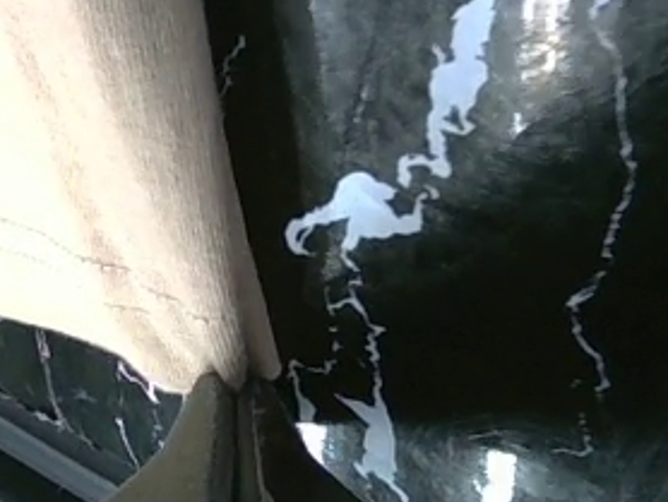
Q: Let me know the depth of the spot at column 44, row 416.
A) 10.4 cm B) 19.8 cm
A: B
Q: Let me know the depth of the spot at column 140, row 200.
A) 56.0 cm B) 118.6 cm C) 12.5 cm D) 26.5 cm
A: C
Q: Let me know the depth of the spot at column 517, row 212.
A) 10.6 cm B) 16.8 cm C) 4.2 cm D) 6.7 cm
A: A
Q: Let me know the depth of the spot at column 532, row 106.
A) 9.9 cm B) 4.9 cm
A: A
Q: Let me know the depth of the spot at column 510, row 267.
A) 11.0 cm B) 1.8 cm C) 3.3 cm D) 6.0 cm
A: A
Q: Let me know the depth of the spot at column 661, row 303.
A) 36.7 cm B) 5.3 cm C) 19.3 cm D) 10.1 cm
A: D
